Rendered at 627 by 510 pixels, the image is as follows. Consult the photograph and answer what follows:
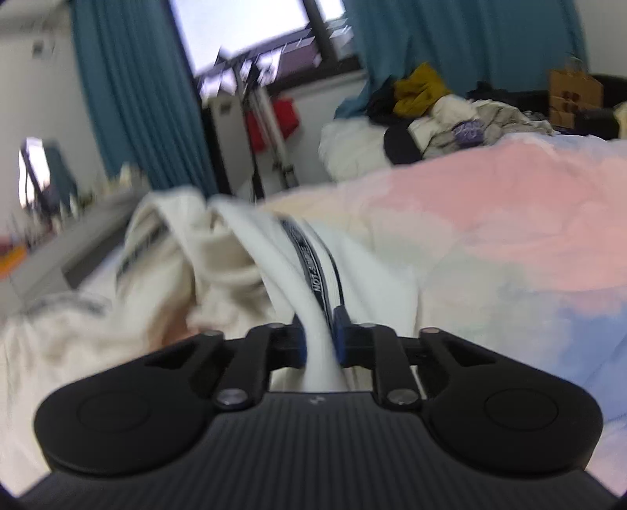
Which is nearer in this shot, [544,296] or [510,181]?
[544,296]

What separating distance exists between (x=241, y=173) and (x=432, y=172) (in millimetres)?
818

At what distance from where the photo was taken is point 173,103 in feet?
4.884

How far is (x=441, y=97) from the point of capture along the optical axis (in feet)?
3.125

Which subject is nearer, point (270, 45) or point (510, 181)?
point (510, 181)

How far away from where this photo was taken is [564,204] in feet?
0.943

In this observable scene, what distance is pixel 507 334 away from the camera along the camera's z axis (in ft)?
0.635

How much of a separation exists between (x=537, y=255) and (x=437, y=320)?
0.143 metres

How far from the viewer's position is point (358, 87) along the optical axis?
1.394m

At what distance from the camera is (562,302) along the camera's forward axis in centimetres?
19.3

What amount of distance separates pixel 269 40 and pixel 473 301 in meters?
1.871

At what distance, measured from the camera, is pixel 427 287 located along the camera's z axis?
0.277 m

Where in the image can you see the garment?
(274, 251)

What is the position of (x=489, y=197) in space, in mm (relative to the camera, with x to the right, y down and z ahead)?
(235, -70, 354)

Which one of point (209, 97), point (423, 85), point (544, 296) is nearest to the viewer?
point (544, 296)

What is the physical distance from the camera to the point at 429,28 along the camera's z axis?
1096mm

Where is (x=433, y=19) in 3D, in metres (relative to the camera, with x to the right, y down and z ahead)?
(0.577, -1.168, 1.069)

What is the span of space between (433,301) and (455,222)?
0.458ft
